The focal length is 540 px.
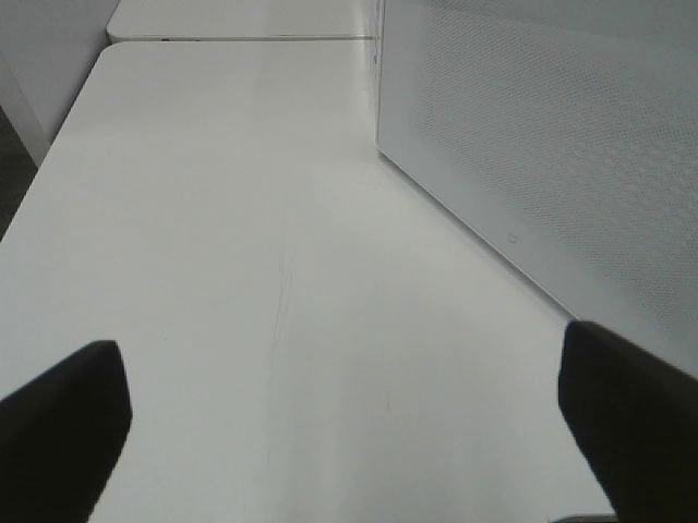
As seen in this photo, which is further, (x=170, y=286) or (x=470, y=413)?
(x=170, y=286)

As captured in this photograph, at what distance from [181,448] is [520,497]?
21.9 centimetres

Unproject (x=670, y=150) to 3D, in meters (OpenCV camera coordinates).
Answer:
(0.175, -0.047, 0.294)

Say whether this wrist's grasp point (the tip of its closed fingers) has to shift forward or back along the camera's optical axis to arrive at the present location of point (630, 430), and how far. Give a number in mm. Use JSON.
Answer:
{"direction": "back", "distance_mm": 24}

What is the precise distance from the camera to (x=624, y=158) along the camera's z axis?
0.32m

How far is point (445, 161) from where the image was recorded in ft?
1.52

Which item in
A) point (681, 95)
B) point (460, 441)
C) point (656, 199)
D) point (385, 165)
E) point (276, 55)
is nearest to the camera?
point (681, 95)

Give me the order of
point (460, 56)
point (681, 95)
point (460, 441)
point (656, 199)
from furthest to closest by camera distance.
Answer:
point (460, 56) → point (460, 441) → point (656, 199) → point (681, 95)

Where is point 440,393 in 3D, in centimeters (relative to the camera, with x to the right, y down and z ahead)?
(6.6, 11.1, 38.3)

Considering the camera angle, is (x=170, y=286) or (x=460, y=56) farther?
(x=170, y=286)

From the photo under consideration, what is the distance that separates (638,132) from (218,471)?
326mm

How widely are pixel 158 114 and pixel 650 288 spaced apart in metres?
0.51

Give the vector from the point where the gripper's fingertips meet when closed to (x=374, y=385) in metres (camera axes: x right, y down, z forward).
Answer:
(0.020, 0.074, 0.267)

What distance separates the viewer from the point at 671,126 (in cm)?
28.8

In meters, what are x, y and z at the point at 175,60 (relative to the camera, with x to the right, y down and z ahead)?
(-0.215, -0.222, 0.679)

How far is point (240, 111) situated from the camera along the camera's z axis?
607mm

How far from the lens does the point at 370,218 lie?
496 mm

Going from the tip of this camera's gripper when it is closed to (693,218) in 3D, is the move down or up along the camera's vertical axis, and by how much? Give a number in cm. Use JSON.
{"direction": "up", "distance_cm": 4.2}

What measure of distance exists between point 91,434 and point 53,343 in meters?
0.35

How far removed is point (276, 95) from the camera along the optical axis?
627 millimetres

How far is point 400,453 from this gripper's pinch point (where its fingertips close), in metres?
0.26

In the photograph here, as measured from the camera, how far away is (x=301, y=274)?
0.45m

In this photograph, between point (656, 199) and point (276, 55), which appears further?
point (276, 55)

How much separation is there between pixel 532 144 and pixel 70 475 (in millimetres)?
345

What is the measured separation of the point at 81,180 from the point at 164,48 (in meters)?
0.25

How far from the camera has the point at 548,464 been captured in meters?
0.35

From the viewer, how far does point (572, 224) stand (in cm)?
37.6
